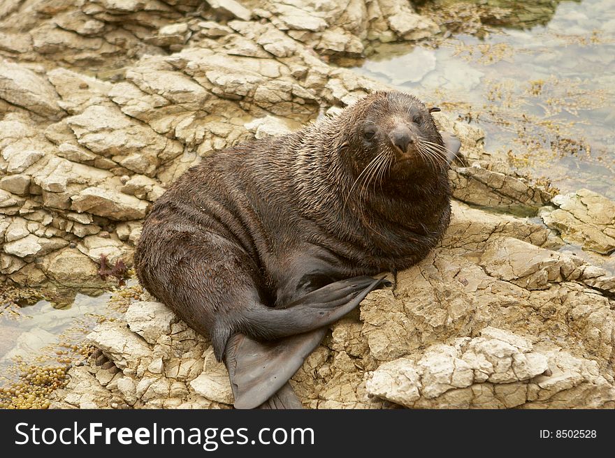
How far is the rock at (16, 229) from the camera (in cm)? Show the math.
Opposite edges: (5, 233), (29, 233)
Physical size ≈ 30.1 cm
Apparent size = 29 − 5 = 24 px
Focal length ≈ 730 px
Distance = focal length × physical size ÷ apparent size = 730 × 30.1 ÷ 24 = 915.5 cm
